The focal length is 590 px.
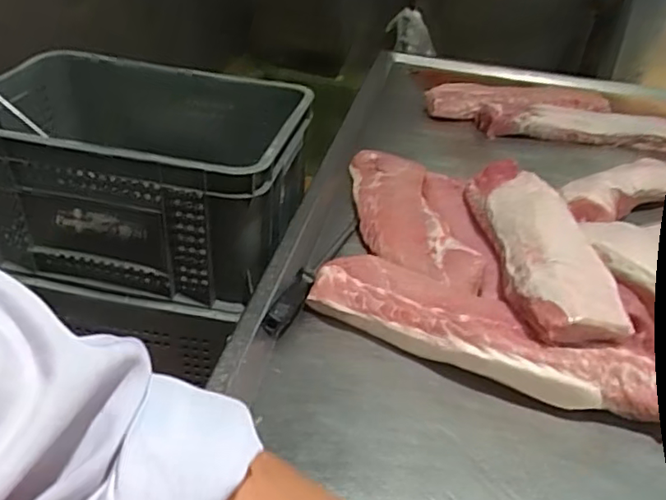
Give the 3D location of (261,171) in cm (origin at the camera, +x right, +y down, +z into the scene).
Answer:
(-9.8, -10.8, 82.0)

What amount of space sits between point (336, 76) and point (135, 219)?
2.05 metres

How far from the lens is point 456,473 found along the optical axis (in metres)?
0.64

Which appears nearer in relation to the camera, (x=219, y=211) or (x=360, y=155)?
(x=219, y=211)

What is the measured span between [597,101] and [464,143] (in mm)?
476

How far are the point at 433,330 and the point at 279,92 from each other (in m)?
0.56

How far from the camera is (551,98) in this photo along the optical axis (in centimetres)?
160.9

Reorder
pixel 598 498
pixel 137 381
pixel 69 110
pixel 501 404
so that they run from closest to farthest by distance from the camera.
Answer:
pixel 137 381 < pixel 598 498 < pixel 501 404 < pixel 69 110

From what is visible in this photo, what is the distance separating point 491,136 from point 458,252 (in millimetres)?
681

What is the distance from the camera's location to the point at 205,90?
112.8cm

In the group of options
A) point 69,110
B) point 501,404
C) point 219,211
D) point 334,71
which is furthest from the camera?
point 334,71

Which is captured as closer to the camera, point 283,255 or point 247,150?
point 283,255

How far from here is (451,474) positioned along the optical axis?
2.078ft

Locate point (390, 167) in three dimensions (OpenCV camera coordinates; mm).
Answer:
(113, -161, 1160)

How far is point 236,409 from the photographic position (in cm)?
31.3

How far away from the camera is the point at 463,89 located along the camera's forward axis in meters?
1.58

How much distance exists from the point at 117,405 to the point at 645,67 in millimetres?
2774

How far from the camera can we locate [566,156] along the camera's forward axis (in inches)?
59.17

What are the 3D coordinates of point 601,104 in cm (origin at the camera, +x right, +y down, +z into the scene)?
(73.8, -39.9, 163.5)

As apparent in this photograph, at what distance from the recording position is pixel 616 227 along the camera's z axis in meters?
0.91

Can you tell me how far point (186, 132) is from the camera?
3.819ft

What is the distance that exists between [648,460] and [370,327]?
35.5 cm

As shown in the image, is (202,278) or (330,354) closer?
(330,354)
